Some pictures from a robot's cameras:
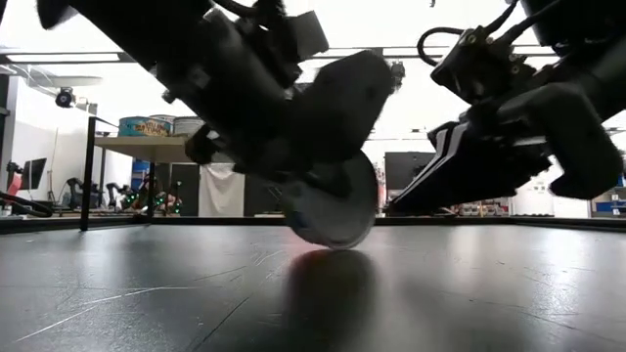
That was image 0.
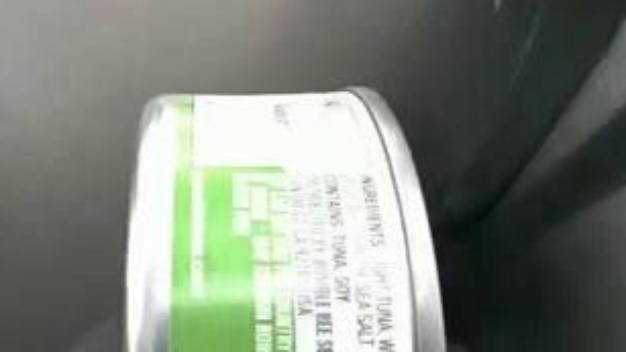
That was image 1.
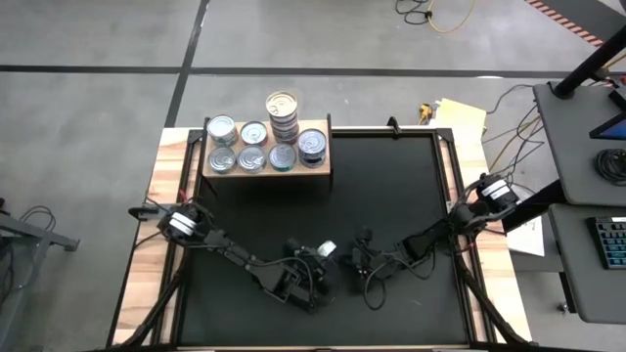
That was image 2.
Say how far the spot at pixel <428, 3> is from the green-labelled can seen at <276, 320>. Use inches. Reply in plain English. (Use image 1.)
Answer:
Approximately 8.0 in.
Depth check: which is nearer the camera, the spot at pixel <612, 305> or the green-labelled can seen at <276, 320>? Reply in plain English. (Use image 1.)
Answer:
The green-labelled can seen at <276, 320> sits closer.
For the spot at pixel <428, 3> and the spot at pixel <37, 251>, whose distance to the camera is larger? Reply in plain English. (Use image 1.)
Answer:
My answer is the spot at pixel <428, 3>.
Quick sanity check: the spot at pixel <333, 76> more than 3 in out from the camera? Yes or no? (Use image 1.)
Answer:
Yes.
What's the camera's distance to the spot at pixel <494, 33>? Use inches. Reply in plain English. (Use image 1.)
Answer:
About 9.5 in from the camera.
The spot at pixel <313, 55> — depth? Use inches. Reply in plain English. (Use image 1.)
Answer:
It's about 8.9 in away.
